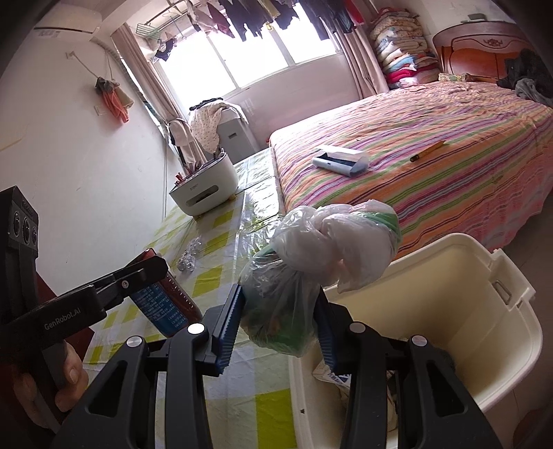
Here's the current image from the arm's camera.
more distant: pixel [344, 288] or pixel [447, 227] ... Pixel [447, 227].
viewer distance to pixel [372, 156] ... 39.5 cm.
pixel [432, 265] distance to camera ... 17.6 cm.
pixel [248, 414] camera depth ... 13.2 cm.
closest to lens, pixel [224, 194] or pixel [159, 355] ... Pixel [159, 355].
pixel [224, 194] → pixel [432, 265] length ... 52.8 cm.
